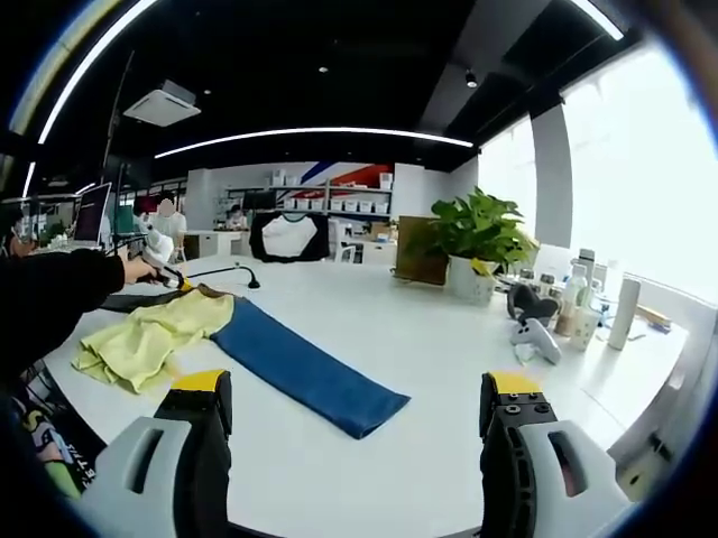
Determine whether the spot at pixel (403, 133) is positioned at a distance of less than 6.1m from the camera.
Yes.
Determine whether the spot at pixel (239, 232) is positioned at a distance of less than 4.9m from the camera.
Yes.
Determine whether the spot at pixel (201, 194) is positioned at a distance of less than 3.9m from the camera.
No.
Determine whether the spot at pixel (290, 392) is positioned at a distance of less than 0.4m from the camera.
Yes.
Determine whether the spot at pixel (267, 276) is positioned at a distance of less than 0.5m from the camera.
No.
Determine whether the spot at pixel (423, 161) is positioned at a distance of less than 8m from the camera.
Yes.
